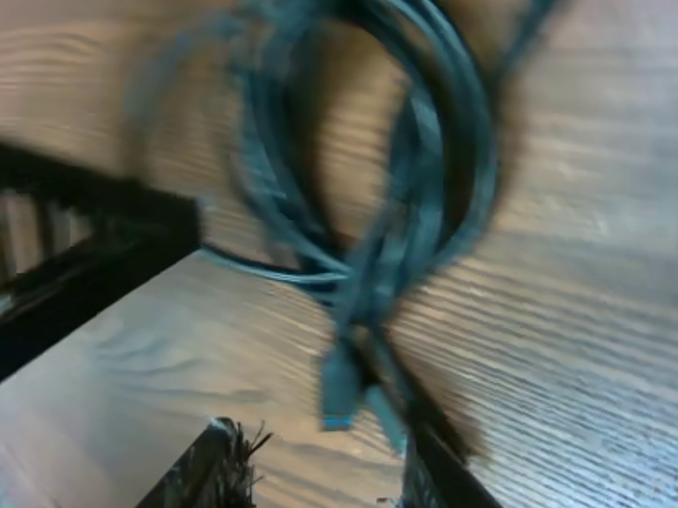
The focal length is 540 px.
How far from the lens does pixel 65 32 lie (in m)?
0.29

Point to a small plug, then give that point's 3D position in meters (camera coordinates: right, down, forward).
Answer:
(340, 390), at (0.001, 0.050, 0.197)

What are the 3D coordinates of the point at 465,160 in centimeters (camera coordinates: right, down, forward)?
(3.6, -2.7, 15.4)

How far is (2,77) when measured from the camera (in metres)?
0.36

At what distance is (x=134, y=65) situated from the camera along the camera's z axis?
0.837 feet

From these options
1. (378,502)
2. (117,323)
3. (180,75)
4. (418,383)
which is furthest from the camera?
(117,323)

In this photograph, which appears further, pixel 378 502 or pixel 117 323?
pixel 117 323

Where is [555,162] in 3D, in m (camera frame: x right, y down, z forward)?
(0.056, -0.024, 0.141)

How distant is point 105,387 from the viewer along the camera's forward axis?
1.107 ft

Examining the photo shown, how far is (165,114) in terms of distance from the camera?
246mm

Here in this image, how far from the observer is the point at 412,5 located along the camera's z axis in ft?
0.50

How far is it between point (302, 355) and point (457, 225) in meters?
0.09

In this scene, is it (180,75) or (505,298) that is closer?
(505,298)

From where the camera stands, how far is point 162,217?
16.1cm

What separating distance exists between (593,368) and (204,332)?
0.570ft

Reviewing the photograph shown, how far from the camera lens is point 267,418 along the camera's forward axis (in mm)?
238

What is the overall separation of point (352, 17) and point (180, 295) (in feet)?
0.52

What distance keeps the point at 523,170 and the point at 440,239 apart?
0.03 m
